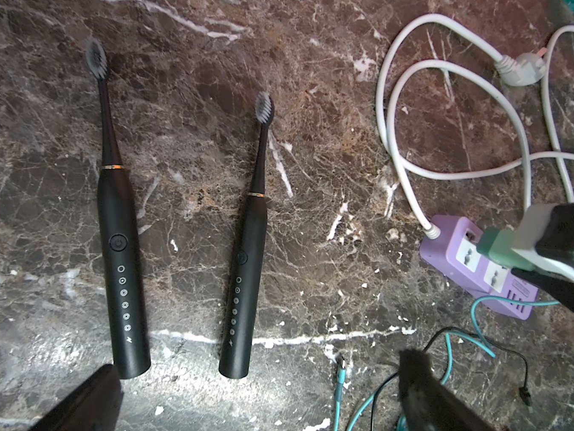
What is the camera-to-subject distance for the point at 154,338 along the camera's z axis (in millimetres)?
212

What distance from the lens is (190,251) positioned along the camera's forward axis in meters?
0.222

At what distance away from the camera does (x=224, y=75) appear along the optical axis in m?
0.230

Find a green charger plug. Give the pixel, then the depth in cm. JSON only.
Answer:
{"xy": [497, 245], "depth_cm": 28.2}

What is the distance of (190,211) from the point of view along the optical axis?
22.1 cm

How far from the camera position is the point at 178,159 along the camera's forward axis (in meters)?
0.216

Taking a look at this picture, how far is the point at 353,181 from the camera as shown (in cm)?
28.9

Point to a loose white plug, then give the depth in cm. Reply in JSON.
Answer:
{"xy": [519, 68], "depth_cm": 36.2}

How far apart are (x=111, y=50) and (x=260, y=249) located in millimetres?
175

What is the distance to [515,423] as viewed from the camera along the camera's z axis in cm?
41.6

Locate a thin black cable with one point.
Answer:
(525, 393)

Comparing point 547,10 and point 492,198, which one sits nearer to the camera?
point 492,198

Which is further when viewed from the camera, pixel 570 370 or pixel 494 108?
pixel 570 370

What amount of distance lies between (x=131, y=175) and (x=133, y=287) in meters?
0.077

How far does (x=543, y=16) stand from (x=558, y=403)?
50.5 centimetres

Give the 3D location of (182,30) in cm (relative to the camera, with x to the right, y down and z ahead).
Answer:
(-8.2, -13.4, 21.5)

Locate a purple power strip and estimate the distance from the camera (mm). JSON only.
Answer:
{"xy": [447, 241], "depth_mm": 307}

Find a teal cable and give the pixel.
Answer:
(339, 391)

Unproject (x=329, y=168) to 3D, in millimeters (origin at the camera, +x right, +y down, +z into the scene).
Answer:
(38, -42, 276)

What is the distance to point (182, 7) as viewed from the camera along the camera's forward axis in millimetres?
215

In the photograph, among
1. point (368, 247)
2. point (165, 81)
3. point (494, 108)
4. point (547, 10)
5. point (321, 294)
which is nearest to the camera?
point (165, 81)

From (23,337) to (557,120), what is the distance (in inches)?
25.06
